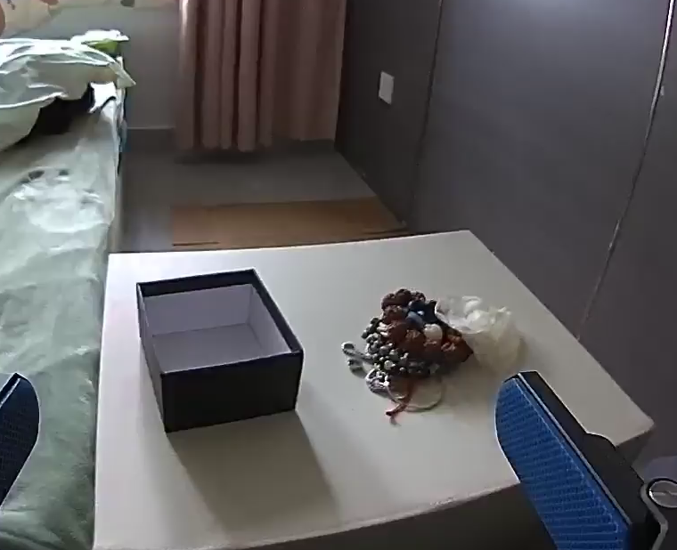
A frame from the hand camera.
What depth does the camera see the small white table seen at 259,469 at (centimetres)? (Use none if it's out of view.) approx. 35.9 centimeters
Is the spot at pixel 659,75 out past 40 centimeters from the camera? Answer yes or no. yes
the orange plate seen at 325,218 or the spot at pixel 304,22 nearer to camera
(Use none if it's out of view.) none
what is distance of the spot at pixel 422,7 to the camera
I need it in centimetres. approx. 137.2 centimeters
